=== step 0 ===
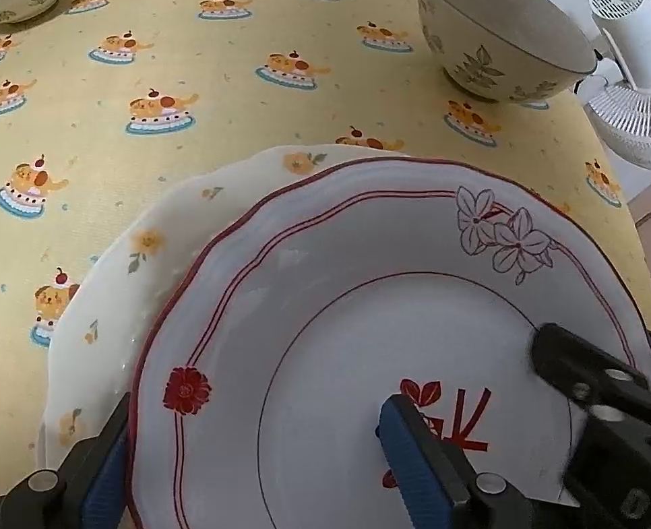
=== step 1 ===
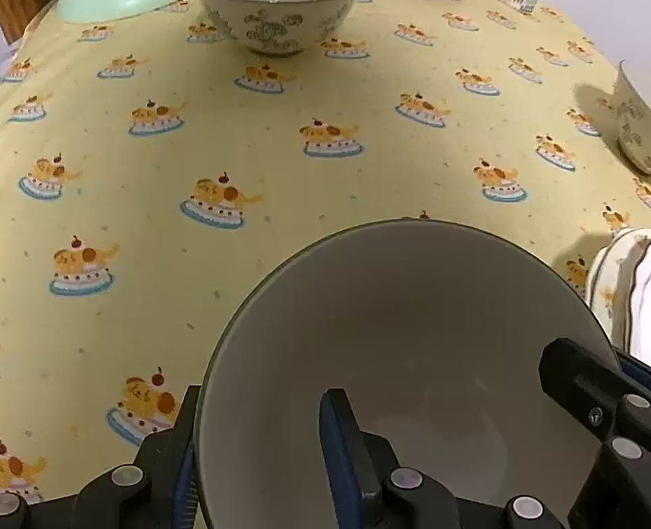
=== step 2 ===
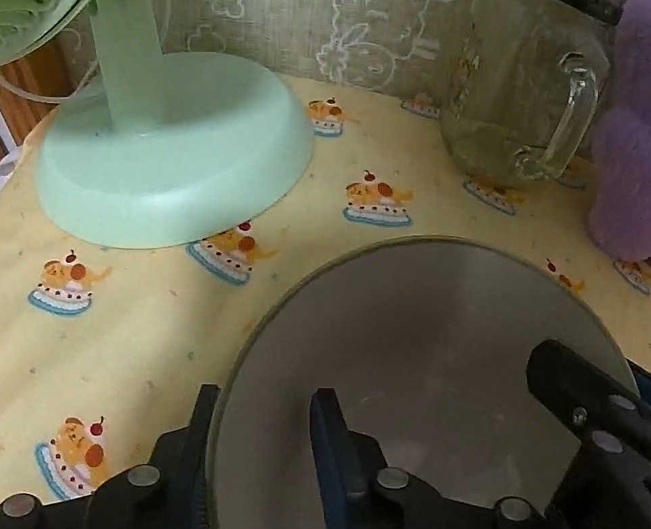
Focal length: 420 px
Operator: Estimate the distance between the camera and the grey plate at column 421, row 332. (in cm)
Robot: 13
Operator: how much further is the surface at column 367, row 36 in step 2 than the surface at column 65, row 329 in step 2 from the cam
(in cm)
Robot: 11
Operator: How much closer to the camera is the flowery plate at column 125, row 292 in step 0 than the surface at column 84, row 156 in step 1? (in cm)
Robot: 10
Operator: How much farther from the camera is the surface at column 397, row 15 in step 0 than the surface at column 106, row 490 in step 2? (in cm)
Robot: 22
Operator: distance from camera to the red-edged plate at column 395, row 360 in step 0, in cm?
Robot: 13
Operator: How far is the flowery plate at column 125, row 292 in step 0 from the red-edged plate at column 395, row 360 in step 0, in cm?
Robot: 9
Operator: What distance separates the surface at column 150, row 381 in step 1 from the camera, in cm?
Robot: 17
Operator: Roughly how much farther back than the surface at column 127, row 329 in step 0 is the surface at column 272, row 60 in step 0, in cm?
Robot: 12
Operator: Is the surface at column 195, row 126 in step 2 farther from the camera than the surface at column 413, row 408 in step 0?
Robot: Yes.
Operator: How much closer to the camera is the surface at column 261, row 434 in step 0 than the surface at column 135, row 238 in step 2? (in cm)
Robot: 7
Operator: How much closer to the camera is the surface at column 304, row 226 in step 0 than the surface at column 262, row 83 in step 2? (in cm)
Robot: 12
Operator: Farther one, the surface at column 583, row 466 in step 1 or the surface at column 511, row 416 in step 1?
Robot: surface at column 511, row 416 in step 1
